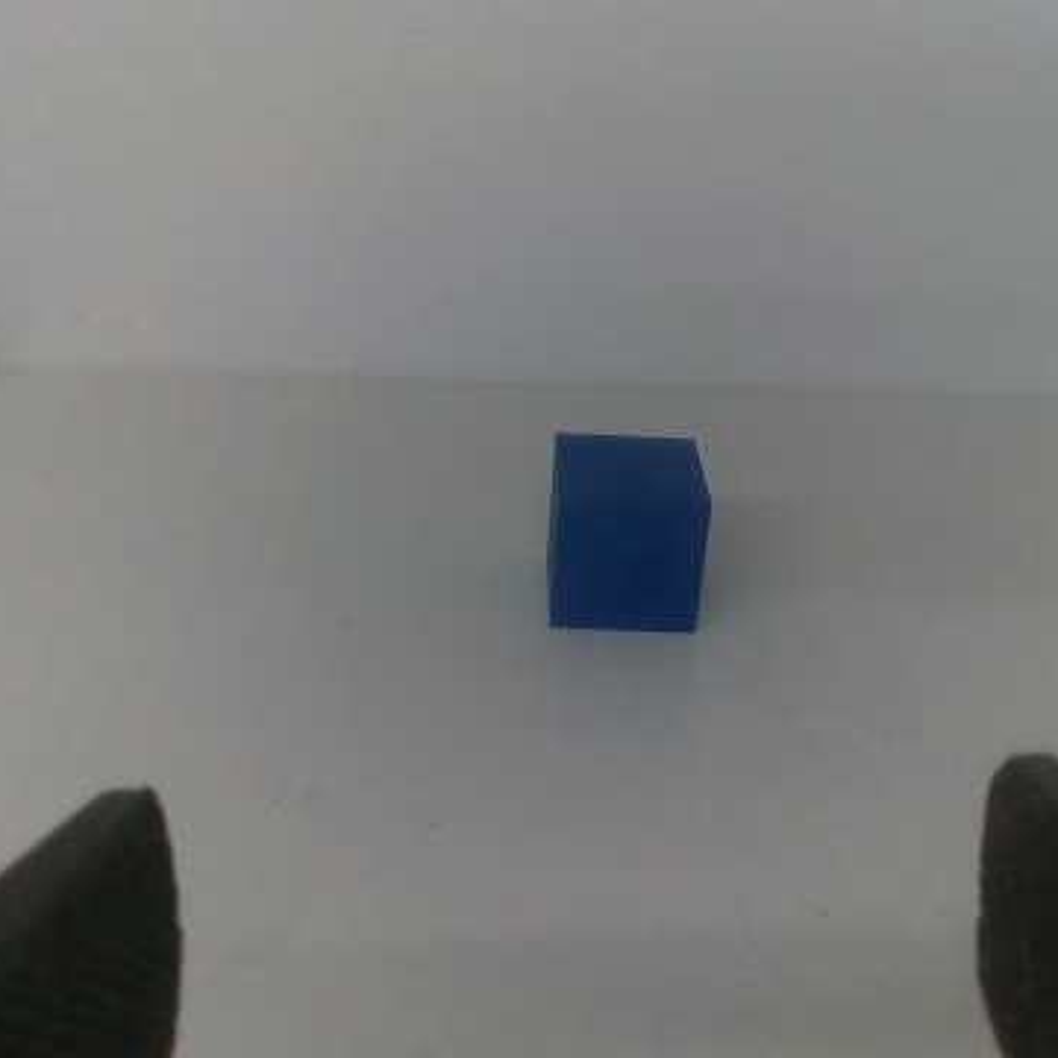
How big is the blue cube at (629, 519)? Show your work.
Actual size: about 7.1 cm
Opposite edges: (625, 631), (633, 435)
Apparent size = sqrt((633 - 625)^2 + (631 - 435)^2) = 196 px
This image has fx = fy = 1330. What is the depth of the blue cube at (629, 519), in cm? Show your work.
Depth = focal length * actual size / apparent size = 1330 * 7.1 / 196 = 48.2 cm
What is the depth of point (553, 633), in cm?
46.3
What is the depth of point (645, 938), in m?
0.34
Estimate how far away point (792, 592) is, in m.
0.49
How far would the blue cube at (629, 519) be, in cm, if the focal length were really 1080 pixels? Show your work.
Depth = focal length * actual size / apparent size = 1080 * 7.1 / 196 = 39.1 cm
